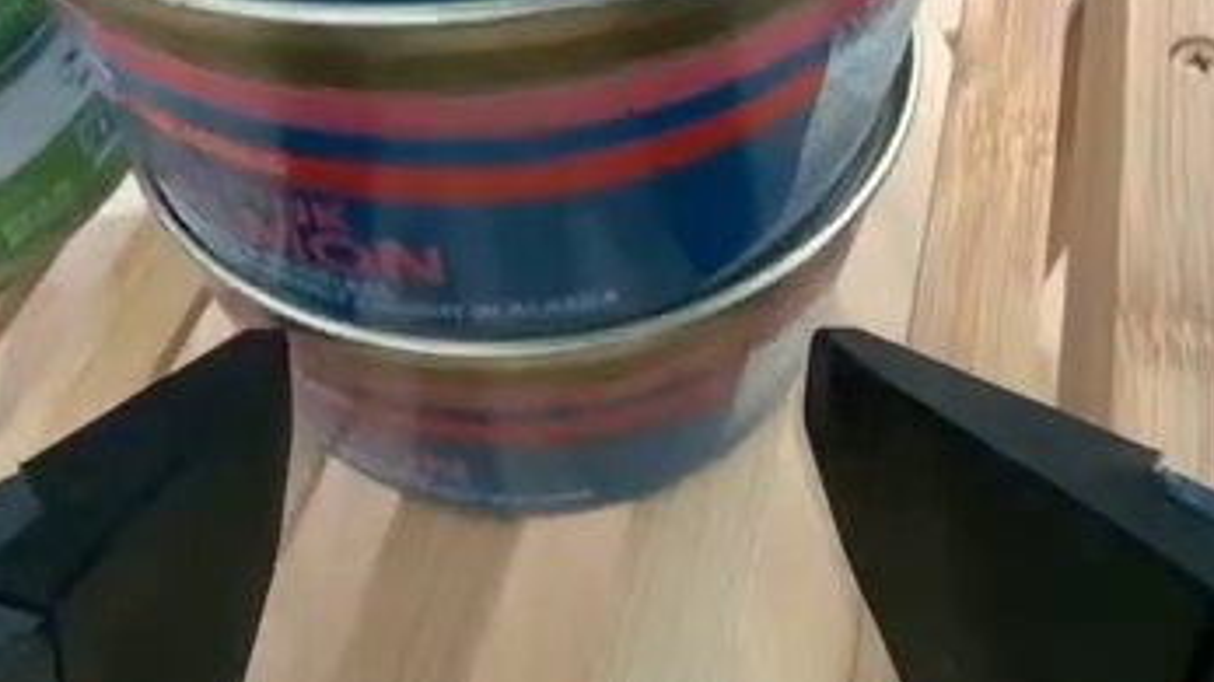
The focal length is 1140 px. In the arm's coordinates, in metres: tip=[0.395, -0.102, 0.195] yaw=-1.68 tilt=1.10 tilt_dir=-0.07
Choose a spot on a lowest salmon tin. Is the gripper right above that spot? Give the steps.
Lowest salmon tin: pixel (526, 309)
Where the gripper would land: (551, 399)
Offset right in the image ~ -0.002 m
Offset up in the image ~ -0.002 m
Image right, in the arm's axes = (cos(yaw), sin(yaw)) = (cos(-1.68), sin(-1.68)) = (-0.109, -0.994)
Image up, in the arm's axes = (-sin(yaw), cos(yaw)) = (0.994, -0.109)
Move = offset right * image right + offset up * image up = -0.002 * (-0.109, -0.994) + (-0.002) * (0.994, -0.109) = (-0.002, 0.002) m
Goal = tip + move = (0.395, -0.102) + (-0.002, 0.002) = (0.393, -0.100) m
Distance to move = sqrt((-0.002)**2 + 0.002**2) = 0.003 m
Lined up (within 0.02 m)? 0.003 < 0.02, so yes
